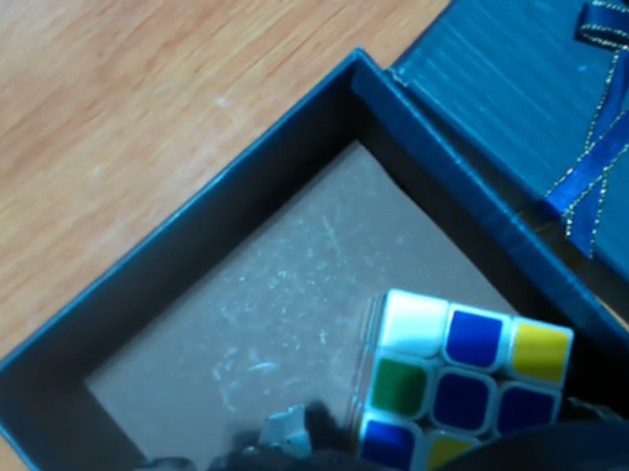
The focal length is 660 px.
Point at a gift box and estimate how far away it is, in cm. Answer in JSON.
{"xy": [597, 100], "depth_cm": 22.5}
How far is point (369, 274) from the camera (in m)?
0.252
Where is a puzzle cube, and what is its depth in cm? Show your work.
Pixel: (528, 402)
Endpoints: (498, 406), (555, 414)
Apparent size = √((555 − 498)² + (414 − 406)²) = 58 px
Actual size ≈ 1.7 cm
Depth = focal length × actual size ÷ apparent size = 660 × 1.7 ÷ 58 = 19.3 cm
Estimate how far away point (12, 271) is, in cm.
25.6
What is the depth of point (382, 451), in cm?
18.9
